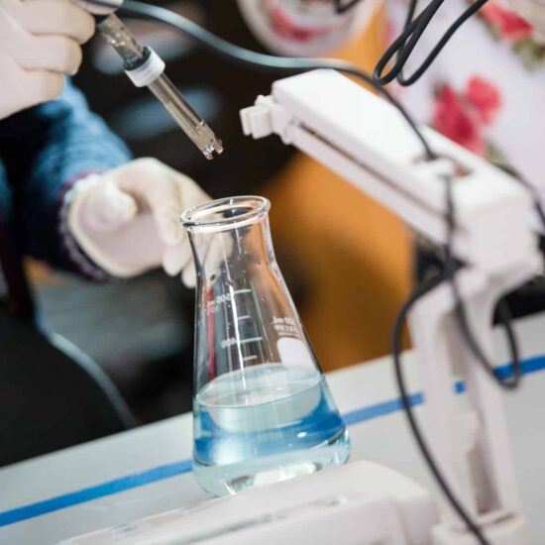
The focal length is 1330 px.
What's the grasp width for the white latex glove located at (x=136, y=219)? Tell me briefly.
I'd say 9.3cm.
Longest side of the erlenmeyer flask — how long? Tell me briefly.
About 16.6cm.
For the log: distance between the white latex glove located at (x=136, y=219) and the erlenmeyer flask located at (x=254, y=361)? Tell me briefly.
It's about 35.1cm.
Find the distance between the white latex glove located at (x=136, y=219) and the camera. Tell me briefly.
Maybe 109.8cm.
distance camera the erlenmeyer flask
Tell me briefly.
77.6cm or so.
